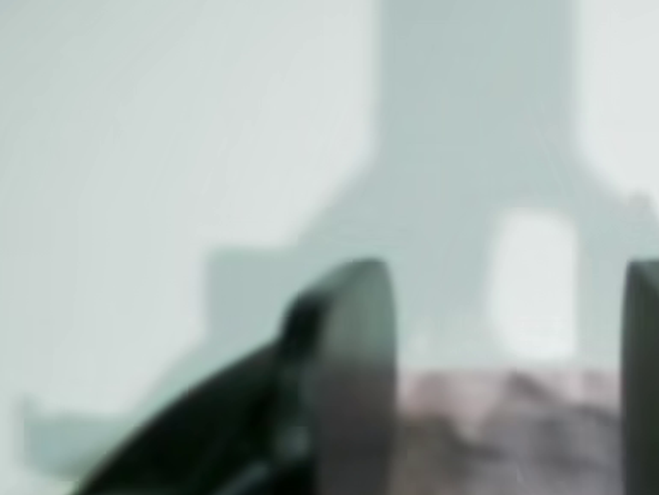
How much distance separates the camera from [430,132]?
0.574 feet

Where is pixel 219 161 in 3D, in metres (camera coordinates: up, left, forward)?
(0.016, 0.020, 0.193)

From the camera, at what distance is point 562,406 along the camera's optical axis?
0.15 meters

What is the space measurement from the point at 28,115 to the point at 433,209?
9.3cm

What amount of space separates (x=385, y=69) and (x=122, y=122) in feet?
0.19

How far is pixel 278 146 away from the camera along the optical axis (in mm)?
189

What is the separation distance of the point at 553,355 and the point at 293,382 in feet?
0.25

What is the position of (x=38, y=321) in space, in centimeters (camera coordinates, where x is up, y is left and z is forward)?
(-1.6, 5.7, 20.6)

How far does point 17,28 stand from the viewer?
0.727ft

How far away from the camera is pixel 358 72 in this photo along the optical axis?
184mm

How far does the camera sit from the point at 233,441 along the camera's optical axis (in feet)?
0.29

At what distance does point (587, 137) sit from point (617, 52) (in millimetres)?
16

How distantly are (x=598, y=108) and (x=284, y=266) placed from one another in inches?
2.55

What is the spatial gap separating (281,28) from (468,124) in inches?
1.72

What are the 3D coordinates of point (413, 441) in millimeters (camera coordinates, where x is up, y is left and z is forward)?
(-34, -15, 165)

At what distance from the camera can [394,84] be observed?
180 millimetres

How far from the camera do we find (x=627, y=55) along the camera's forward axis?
0.16m

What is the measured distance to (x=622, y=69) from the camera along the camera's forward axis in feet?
0.53
